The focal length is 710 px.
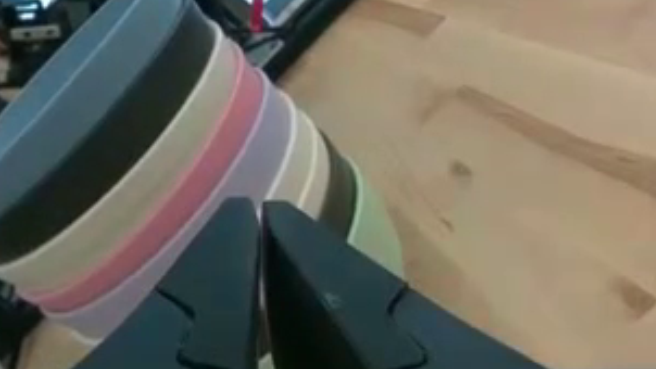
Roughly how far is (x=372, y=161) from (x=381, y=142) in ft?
0.06

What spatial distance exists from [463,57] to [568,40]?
0.279 ft

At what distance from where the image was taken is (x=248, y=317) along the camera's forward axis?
70 mm

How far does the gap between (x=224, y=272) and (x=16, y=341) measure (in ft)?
2.52

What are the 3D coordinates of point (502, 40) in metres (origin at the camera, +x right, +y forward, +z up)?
(0.113, 0.483, 0.096)

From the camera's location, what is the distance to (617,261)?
0.31 meters

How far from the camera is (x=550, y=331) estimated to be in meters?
0.31

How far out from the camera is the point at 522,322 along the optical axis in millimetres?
321

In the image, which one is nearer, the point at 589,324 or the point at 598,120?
the point at 589,324

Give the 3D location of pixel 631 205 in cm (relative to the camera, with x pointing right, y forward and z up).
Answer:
(12.5, 32.3, -0.7)

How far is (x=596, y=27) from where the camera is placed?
42.3 centimetres

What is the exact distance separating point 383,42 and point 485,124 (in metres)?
0.21

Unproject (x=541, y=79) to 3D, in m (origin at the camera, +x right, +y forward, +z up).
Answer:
(0.120, 0.426, 0.061)

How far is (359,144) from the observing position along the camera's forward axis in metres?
0.53

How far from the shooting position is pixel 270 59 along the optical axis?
0.74 metres

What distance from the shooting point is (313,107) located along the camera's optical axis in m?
0.63

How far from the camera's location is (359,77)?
0.61 m

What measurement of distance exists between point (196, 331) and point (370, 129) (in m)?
0.47

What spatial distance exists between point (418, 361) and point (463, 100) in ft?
1.36
